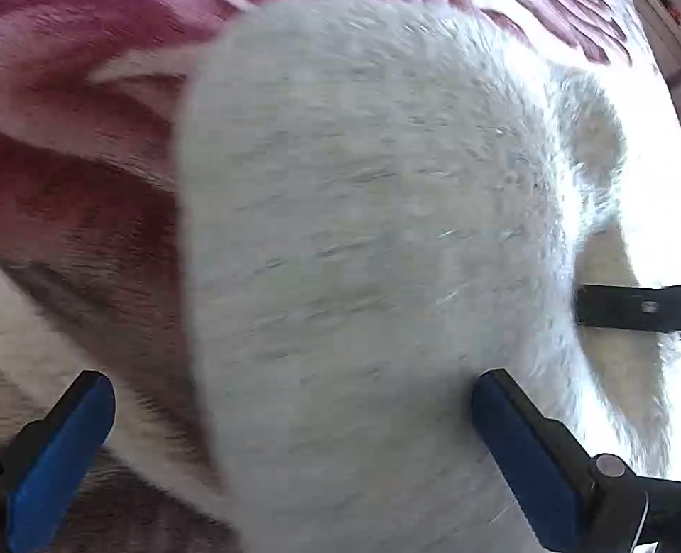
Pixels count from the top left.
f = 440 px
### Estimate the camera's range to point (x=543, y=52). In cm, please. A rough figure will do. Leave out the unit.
35

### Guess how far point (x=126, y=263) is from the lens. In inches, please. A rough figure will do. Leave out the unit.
6

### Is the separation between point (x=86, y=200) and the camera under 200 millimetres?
Yes.

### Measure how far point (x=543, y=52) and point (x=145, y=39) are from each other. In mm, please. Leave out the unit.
356

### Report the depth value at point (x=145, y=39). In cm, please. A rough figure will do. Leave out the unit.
17

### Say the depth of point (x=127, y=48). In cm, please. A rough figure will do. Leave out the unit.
16

